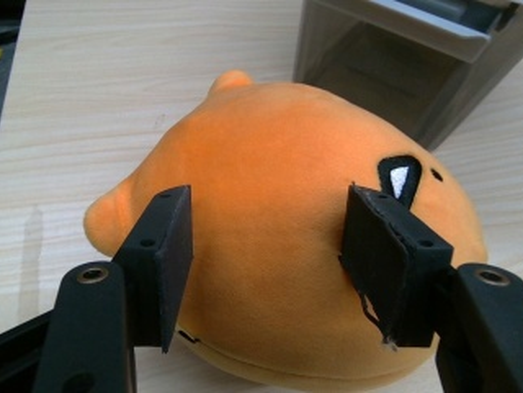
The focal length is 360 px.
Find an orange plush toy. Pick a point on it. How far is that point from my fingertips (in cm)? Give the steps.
Where the fingertips would meet: at (272, 216), depth: about 11.2 cm
Orange plush toy: at (270, 151), depth: about 10.4 cm
Ahead = object depth - fingertip depth = 10.4 - 11.2 = -0.8 cm
Right of the fingertips: about -0.1 cm
Down from the fingertips: about -2.0 cm
Straight-line distance = sqrt(ahead^2 + right^2 + down^2) = sqrt((-0.8)^2 + (-0.1)^2 + (-2.0)^2) = 2.2 cm
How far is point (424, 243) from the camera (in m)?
0.071
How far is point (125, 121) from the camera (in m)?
0.267
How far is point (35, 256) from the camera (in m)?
0.198
